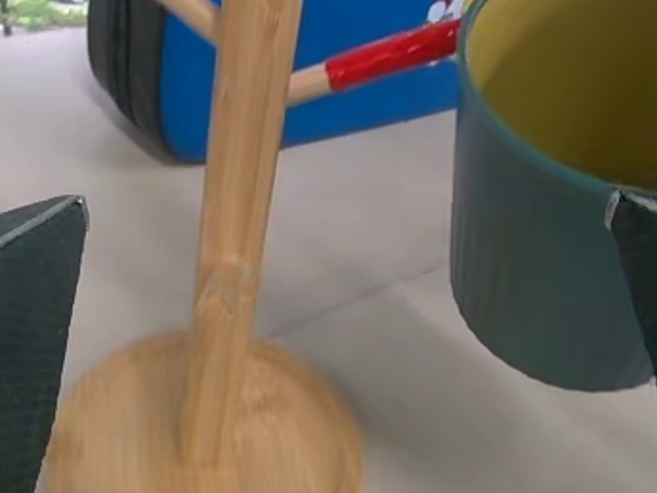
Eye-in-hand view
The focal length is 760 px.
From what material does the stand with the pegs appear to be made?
The stand appears to be made of wood.

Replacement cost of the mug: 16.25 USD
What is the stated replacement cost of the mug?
16.25 USD

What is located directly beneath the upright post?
A round base is directly beneath the upright post.

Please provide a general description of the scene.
A wooden stand with a round base and angled pegs, one of which has a red end, rises from a pale surface. A dark teal mug with a yellow interior is at the right, and a blue and black item resembling a bag is in the background. Dark gripper fingers are visible at the left and right edges.

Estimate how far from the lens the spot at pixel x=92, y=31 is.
From the lens, the spot at pixel x=92, y=31 is about 20.2 inches away.

